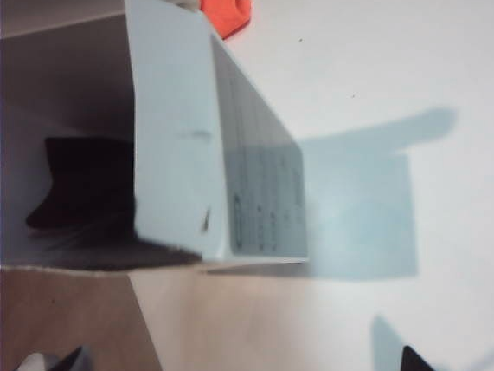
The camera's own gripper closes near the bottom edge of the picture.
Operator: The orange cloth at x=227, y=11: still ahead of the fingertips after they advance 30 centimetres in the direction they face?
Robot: Yep.
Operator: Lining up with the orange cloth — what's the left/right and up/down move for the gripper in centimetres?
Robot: left: 6.2, up: 3.0
